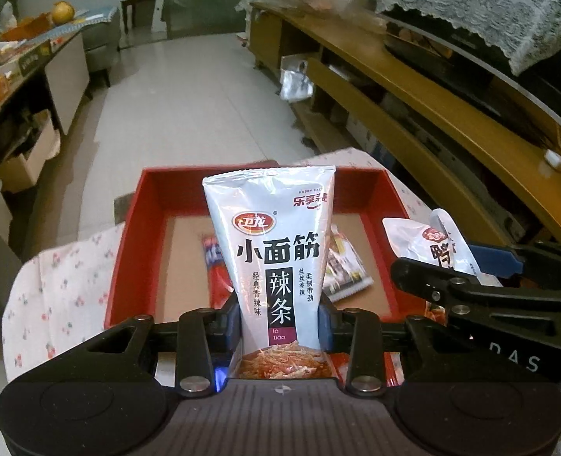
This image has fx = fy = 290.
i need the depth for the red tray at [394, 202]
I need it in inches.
The red tray at [394, 202] is at a depth of 12.1in.
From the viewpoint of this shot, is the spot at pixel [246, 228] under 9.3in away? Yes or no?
Yes
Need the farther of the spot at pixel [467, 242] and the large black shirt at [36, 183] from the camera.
I can't answer that: there isn't a large black shirt in the photo.
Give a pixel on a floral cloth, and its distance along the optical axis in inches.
[61, 280], 10.2in
